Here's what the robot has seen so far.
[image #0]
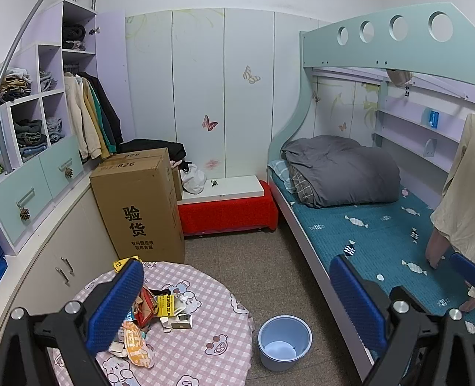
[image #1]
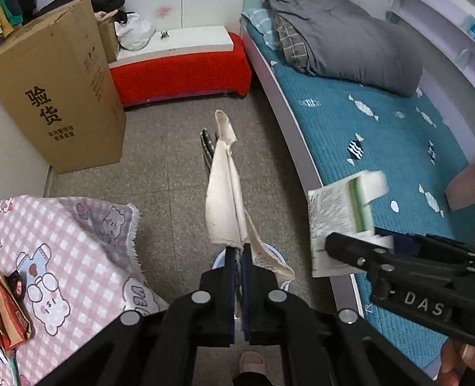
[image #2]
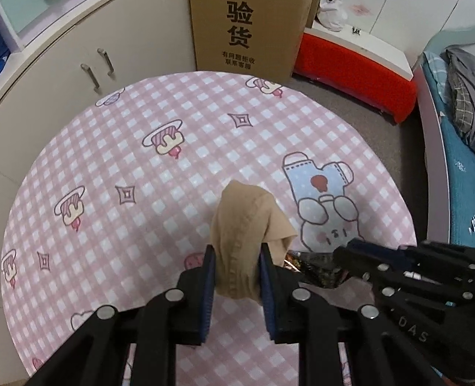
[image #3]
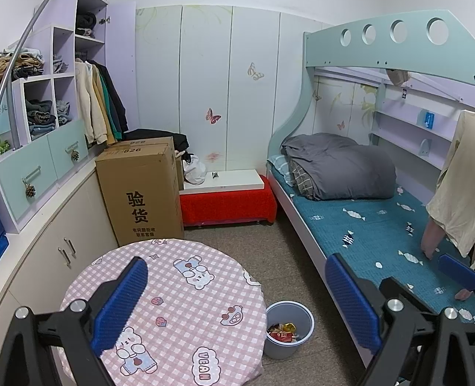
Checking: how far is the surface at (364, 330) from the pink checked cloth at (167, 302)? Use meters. Approximately 0.55 m.
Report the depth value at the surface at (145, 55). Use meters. Approximately 1.46 m.
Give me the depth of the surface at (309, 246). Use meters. Approximately 1.27 m.
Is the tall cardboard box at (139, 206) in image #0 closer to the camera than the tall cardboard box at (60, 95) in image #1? No.
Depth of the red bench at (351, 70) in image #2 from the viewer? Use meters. Approximately 1.01 m.
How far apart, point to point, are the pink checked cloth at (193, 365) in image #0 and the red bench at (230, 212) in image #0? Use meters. Approximately 1.38 m.
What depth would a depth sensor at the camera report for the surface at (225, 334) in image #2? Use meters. Approximately 0.18 m.
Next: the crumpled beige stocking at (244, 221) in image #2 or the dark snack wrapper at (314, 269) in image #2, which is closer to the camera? The crumpled beige stocking.
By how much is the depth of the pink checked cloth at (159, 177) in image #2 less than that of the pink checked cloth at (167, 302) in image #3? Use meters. 0.28 m.
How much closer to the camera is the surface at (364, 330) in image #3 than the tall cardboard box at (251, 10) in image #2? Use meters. 0.57 m.
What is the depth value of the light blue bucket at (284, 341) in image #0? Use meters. Approximately 1.01 m.
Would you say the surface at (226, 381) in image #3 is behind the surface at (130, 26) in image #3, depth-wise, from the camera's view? No.
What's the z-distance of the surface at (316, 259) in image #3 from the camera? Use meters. Approximately 1.18 m.
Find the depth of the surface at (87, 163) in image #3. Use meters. Approximately 1.21 m.
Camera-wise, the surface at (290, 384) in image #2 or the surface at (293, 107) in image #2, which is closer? The surface at (290, 384) in image #2.
